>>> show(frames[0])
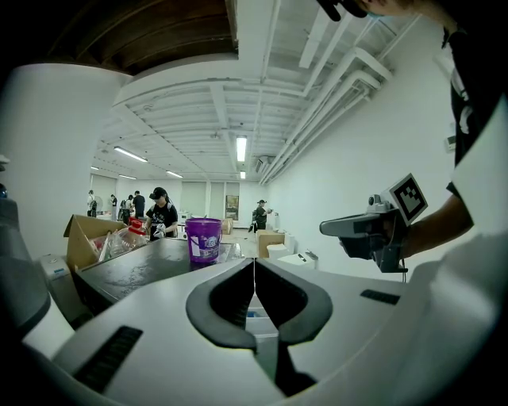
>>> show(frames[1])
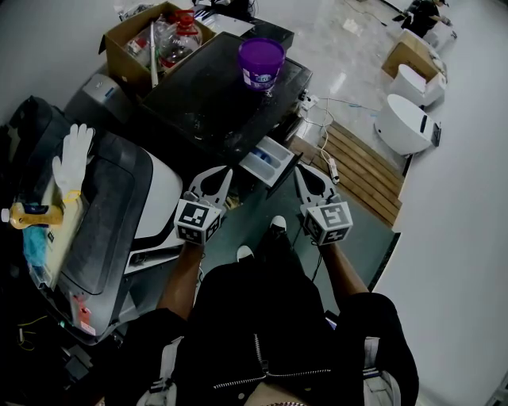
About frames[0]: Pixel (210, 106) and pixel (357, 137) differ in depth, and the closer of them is pixel (357, 137).
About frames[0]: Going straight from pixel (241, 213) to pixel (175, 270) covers 4.33 m.
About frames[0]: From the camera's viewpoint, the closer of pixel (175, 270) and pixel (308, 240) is pixel (175, 270).
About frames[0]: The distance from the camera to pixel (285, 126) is 2.07 m.
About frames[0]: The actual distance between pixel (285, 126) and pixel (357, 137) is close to 1.38 m.
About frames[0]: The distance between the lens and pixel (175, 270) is 0.36 m.
